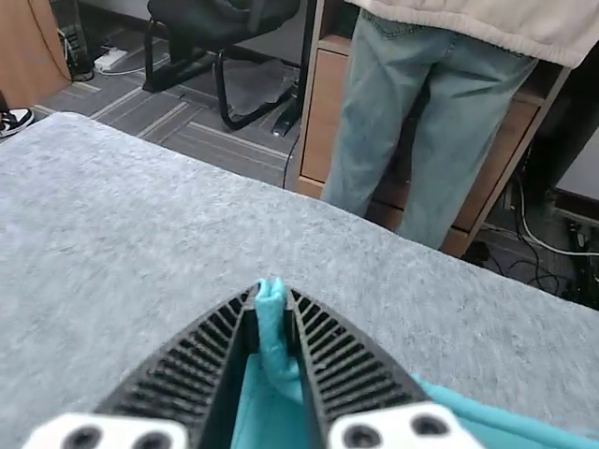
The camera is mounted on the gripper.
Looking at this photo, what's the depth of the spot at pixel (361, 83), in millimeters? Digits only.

785

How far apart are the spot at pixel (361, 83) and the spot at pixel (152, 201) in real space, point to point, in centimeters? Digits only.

52

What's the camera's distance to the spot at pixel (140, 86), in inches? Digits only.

71

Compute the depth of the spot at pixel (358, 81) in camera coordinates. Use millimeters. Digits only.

792

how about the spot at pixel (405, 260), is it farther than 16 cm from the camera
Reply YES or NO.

YES

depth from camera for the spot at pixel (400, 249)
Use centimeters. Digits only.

39

